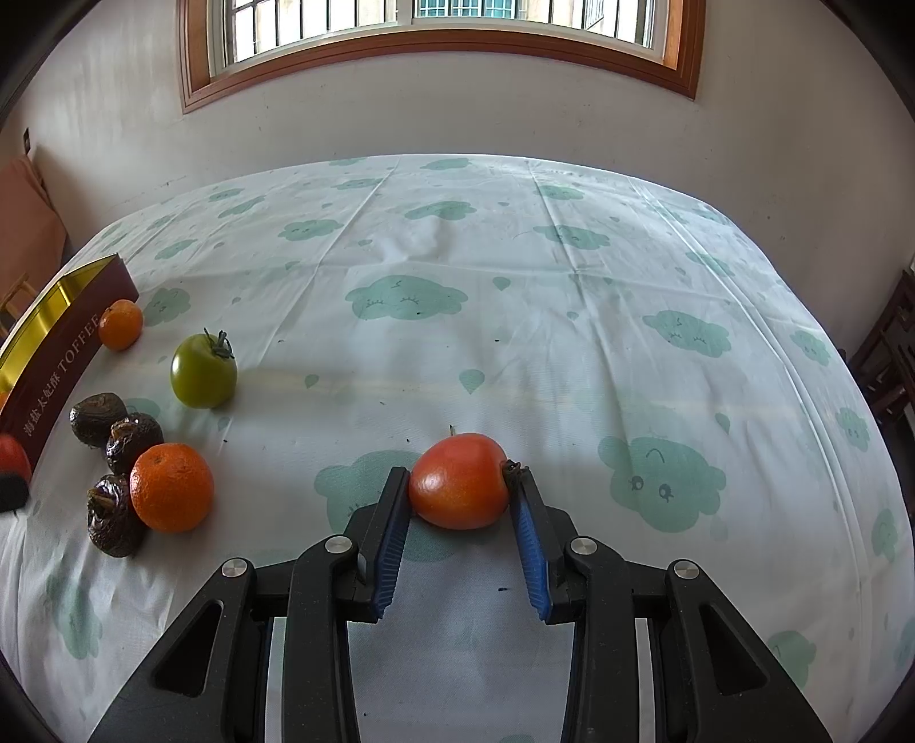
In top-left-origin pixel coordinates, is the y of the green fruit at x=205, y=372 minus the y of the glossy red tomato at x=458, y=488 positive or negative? negative
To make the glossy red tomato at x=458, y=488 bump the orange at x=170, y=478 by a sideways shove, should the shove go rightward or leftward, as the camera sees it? leftward
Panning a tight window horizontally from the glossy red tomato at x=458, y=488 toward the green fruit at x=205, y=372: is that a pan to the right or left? left
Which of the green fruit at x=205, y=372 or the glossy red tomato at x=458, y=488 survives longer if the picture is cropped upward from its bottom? the green fruit
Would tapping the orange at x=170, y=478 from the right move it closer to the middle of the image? no
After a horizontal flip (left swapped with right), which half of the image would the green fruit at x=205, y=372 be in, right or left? right
